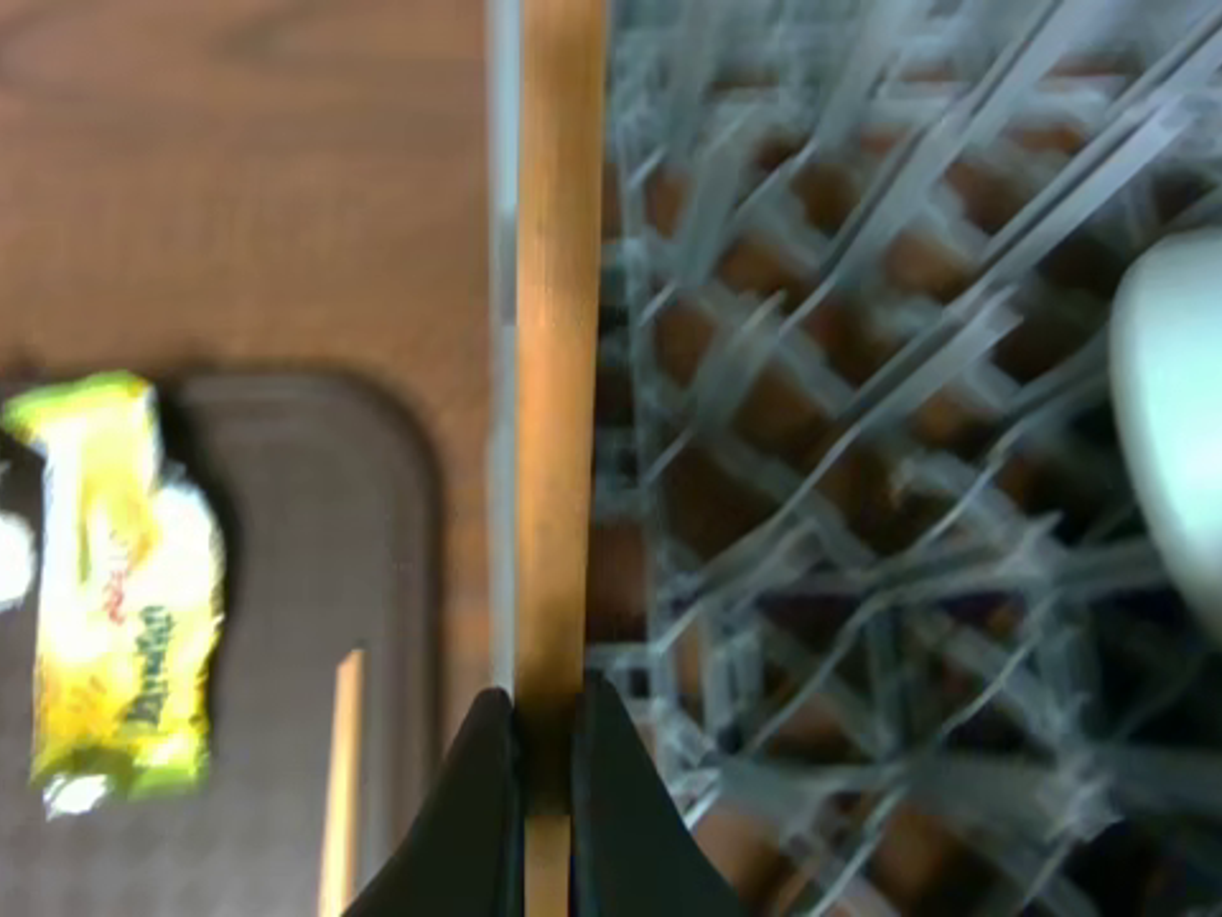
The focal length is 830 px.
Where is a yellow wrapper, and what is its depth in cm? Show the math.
Location: (131, 612)
Endpoints: (101, 375), (140, 796)
Size in the image = √((140 - 101)² + (796 - 375)²) = 423 px
Real size ≈ 12.7 cm
Depth = focal length × real size / size in the image = 830 × 12.7 / 423 = 24.9 cm
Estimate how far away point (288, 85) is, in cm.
32.4
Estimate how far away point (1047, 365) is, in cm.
26.8
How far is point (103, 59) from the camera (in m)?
0.330
